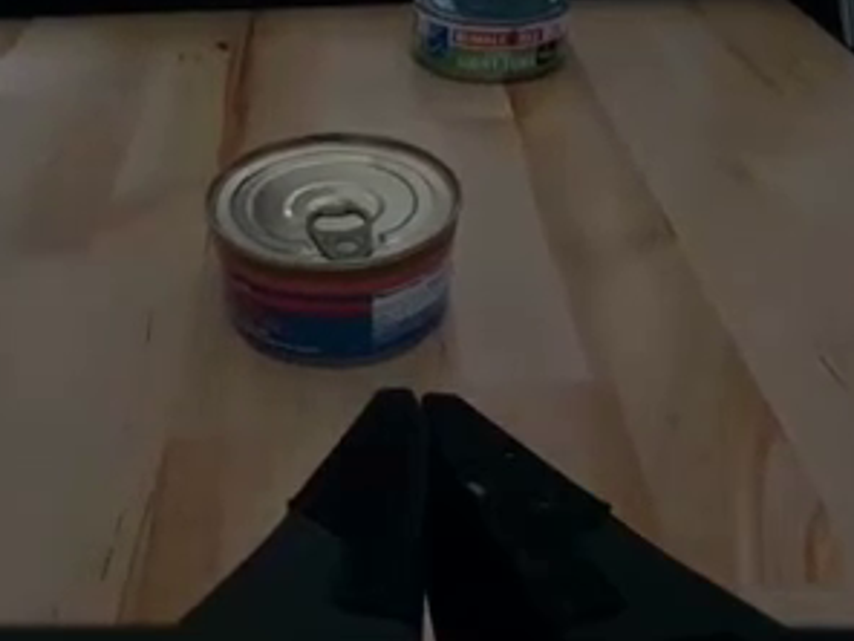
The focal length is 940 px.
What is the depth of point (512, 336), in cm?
31.9
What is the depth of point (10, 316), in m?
0.34
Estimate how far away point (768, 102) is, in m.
0.46
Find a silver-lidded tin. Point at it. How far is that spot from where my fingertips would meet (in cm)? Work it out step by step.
Where the fingertips would meet: at (434, 443), depth ≈ 11.0 cm
Silver-lidded tin: at (330, 203), depth ≈ 30.8 cm
Ahead = object depth - fingertip depth = 30.8 - 11.0 = 19.8 cm
Right of the fingertips ≈ -1.6 cm
Down from the fingertips ≈ -4.4 cm
Distance = √(ahead² + right² + down²) = √(19.8² + (-1.6)² + (-4.4)²) = 20.3 cm
